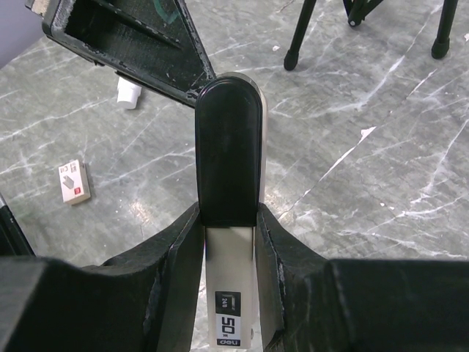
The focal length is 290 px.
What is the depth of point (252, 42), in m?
0.424
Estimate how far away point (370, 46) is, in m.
0.393
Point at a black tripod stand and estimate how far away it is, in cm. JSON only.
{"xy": [442, 45], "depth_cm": 35.4}
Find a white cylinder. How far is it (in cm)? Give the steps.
Location: (129, 92)
Edges: (118, 91), (137, 98)
Size in pixels = sqrt((137 - 118)^2 + (98 - 91)^2) = 20 px
Physical size: about 2.7 cm
Depth = focal length * physical size / size in pixels = 290 * 2.7 / 20 = 39.1 cm
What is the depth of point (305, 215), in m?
0.337
